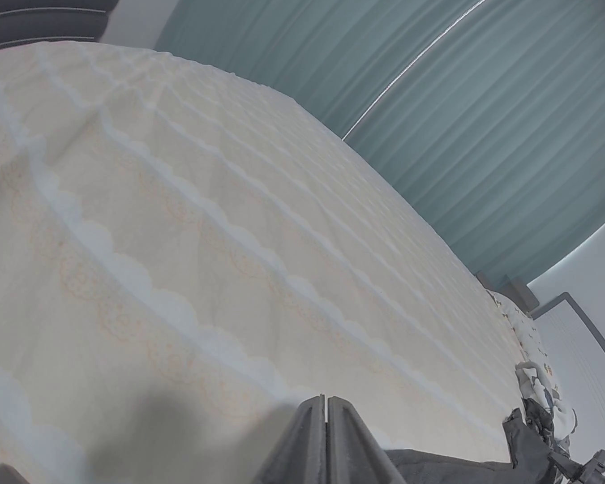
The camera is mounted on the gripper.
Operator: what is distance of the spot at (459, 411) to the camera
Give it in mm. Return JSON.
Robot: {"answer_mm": 174}
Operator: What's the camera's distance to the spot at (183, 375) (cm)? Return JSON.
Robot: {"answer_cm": 8.4}
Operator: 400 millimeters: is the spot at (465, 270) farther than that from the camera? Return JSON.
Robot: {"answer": true}
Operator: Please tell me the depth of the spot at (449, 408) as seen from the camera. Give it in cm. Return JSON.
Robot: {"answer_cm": 16.8}
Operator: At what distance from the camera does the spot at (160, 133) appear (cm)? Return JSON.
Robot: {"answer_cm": 19.9}
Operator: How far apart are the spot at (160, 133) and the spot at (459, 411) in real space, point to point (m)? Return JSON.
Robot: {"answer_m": 0.419}
